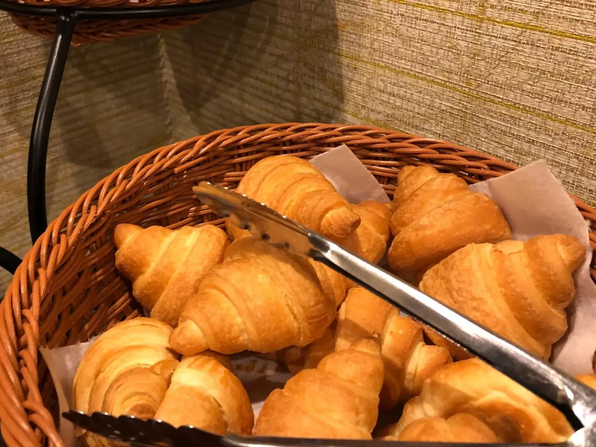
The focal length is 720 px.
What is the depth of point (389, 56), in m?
0.60
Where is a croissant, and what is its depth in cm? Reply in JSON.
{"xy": [485, 405], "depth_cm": 41.4}
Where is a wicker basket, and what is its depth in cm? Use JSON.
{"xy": [103, 26], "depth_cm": 57.0}
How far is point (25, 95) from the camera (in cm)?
74.8
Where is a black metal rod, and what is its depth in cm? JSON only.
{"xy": [46, 124], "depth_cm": 56.3}
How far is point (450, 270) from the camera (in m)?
0.47
